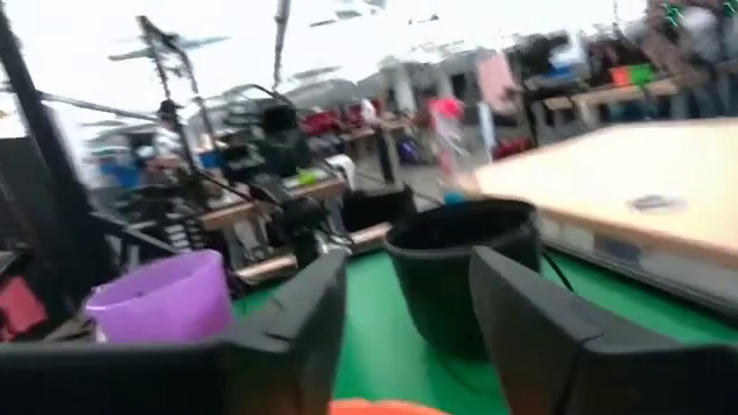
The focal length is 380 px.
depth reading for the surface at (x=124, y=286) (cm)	56.9
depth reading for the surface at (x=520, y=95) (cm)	389.1
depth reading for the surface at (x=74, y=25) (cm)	338.0
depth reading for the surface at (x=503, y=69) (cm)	406.3
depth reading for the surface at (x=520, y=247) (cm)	35.1
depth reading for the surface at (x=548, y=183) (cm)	86.9
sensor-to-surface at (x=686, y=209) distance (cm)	55.5
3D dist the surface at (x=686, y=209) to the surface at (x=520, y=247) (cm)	39.0
